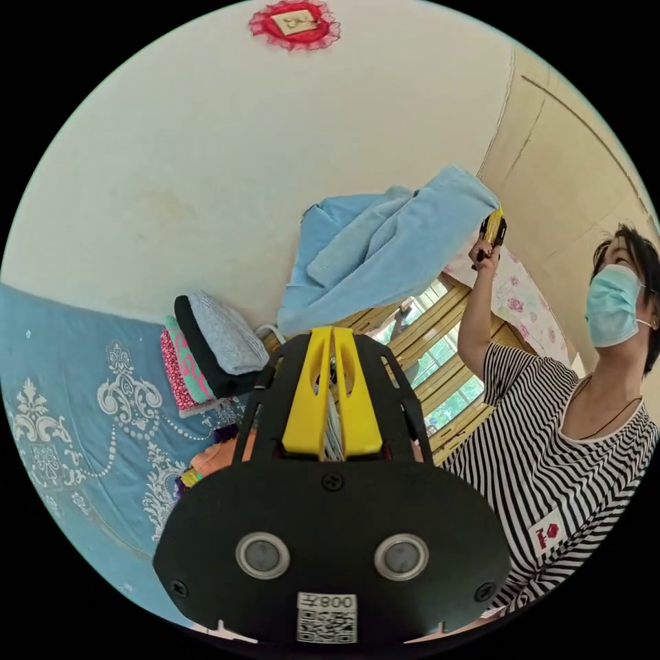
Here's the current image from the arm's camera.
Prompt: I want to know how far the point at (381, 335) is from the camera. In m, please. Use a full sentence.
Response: The camera is separated from the point at (381, 335) by 1.381 meters.

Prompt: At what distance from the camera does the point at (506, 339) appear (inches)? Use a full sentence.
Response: The point at (506, 339) sits 43.6 inches from the camera.

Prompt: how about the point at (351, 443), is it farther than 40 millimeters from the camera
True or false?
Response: true

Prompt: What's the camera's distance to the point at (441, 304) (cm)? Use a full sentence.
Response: The depth of the point at (441, 304) is 125.8 centimeters.

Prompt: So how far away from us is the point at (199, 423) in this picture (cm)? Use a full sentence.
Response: Along the camera's viewing axis, the point at (199, 423) is 59.1 centimeters out.

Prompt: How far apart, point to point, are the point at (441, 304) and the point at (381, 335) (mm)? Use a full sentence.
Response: Taking depth into account, the point at (441, 304) and the point at (381, 335) are 507 millimeters apart.

